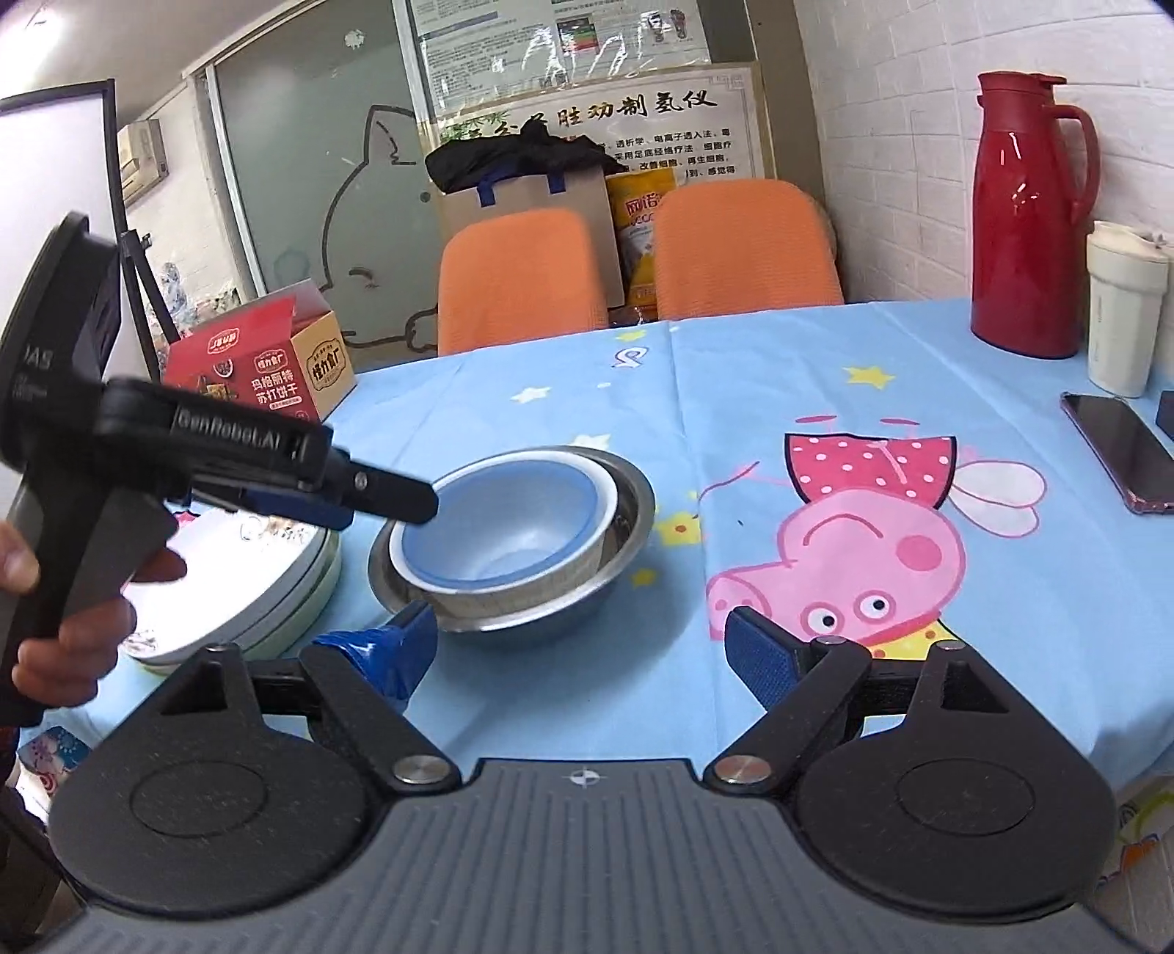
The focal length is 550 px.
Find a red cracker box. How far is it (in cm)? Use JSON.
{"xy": [275, 352], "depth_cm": 54.6}
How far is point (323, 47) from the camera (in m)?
1.186
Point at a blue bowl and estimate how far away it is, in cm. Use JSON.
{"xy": [515, 518], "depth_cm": 30.0}
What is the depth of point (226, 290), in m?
1.686
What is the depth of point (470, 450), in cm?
45.0
